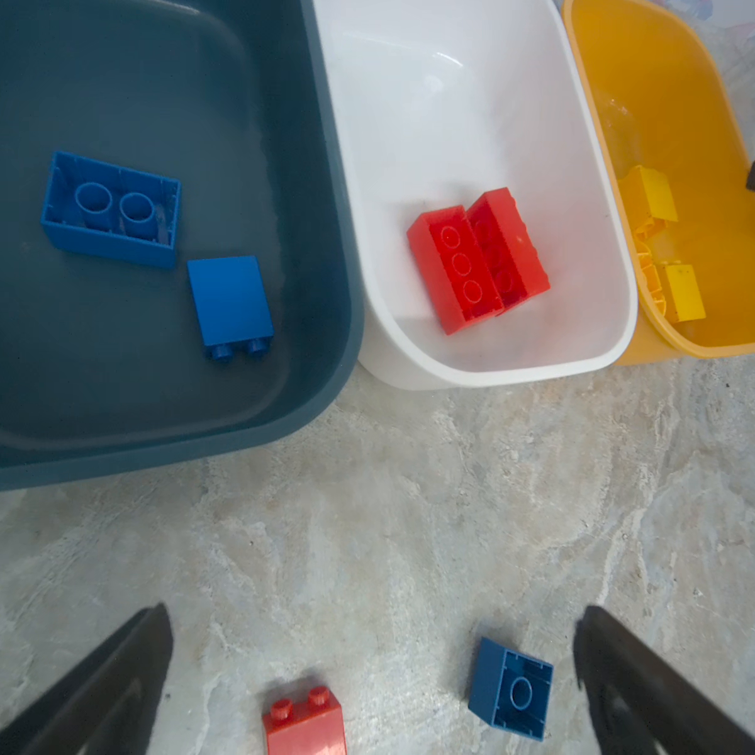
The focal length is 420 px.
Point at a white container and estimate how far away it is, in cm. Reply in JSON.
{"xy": [458, 100], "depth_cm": 29.7}
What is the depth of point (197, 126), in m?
0.220
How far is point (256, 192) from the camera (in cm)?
22.4
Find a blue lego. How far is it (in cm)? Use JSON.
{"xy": [111, 211], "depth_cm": 17.8}
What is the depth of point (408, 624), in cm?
21.3
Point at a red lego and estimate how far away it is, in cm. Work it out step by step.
Position in the image: (303, 727)
Edges: (264, 726), (343, 719)
Size in the image = sqrt((343 - 264)^2 + (726 - 719)^2) = 79 px
Actual size ≈ 3.2 cm
Depth = focal length * actual size / size in the image = 420 * 3.2 / 79 = 17.0 cm
